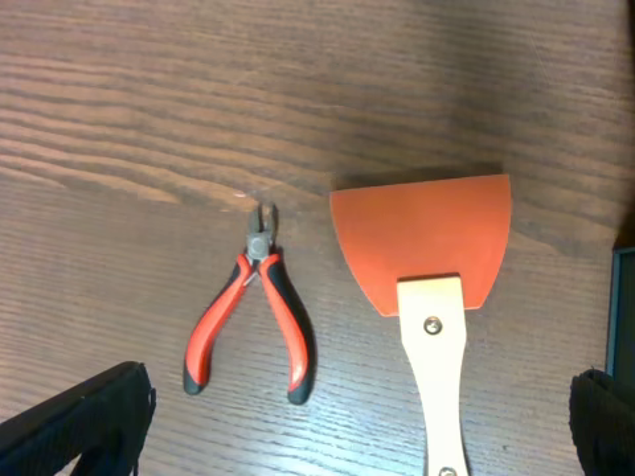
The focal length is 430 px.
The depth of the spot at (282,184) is 25.8 centimetres.
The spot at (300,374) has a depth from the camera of 23.1 centimetres.
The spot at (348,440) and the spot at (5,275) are 23.1 centimetres apart.
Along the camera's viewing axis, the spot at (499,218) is 21.6 centimetres out.
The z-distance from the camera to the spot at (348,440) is 23.5 centimetres.
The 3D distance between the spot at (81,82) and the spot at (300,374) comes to 23.0 centimetres.
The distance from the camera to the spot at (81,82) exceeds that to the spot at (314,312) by 4.3 centimetres.
